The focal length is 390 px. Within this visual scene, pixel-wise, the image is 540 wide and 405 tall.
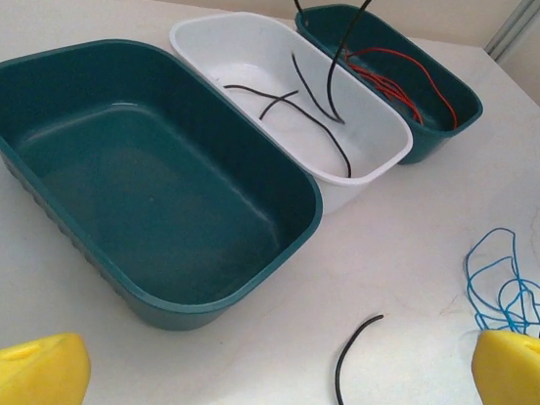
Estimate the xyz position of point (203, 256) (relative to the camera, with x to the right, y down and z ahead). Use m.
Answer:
(-0.052, 0.043, 0.301)

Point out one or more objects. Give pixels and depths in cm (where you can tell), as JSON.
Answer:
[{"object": "smaller dark teal plastic tub", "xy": [463, 121]}, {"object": "short curved black cable", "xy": [337, 374]}, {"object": "white table", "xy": [420, 240], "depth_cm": 39.0}, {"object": "larger dark teal plastic tub", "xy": [137, 170], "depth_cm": 33.2}]

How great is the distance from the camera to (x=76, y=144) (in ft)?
1.08

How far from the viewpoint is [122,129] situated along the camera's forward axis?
355 millimetres

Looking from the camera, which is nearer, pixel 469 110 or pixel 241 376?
pixel 241 376

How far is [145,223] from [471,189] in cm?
38.7

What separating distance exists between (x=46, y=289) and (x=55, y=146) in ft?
0.42

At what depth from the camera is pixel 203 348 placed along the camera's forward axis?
0.26 metres

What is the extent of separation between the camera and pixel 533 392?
0.236ft

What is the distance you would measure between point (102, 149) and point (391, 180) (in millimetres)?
301

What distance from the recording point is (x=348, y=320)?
30.9 centimetres

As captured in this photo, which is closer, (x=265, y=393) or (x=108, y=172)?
(x=265, y=393)

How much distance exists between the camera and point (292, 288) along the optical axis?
31.1cm

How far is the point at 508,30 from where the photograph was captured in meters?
0.78

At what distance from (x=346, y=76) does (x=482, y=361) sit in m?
0.37

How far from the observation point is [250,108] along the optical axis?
43.1cm

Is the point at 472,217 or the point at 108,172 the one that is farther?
the point at 472,217

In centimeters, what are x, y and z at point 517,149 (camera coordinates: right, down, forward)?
(37.5, -8.0, 57.4)
